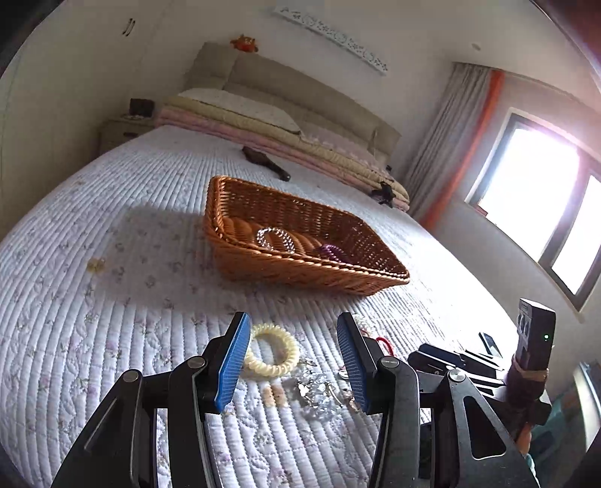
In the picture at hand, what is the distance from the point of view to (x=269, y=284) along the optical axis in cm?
27.0

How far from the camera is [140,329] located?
0.491 ft

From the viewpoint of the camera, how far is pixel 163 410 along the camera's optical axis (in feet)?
0.366

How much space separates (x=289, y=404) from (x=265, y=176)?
2.050 feet

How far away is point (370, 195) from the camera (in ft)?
4.720

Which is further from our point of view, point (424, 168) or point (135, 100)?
point (424, 168)

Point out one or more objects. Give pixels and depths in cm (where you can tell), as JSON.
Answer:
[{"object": "clear bead bracelet", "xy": [276, 239]}, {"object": "purple coil bracelet", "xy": [332, 251]}, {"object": "wicker basket", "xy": [375, 279], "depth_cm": 27.5}, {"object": "cream coil bracelet", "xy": [271, 354]}, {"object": "window", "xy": [541, 210]}, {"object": "dark brush", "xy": [265, 161], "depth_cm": 79.8}]

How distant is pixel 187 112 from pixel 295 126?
59.2cm

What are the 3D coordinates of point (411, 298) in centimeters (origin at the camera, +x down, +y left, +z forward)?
(8.1, -22.9, 41.1)

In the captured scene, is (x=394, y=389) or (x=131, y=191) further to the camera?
(x=131, y=191)

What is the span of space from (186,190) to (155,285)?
0.243 metres

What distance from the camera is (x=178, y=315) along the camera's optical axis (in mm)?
180

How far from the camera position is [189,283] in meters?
0.215

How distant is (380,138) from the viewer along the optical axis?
1.836m

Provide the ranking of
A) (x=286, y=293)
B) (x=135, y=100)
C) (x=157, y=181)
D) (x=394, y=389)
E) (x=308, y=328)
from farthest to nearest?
(x=135, y=100)
(x=157, y=181)
(x=286, y=293)
(x=308, y=328)
(x=394, y=389)

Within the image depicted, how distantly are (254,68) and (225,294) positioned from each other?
173.0 centimetres

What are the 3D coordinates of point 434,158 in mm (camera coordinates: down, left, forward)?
(-1014, -1434, 1920)

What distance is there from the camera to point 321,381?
0.189 metres
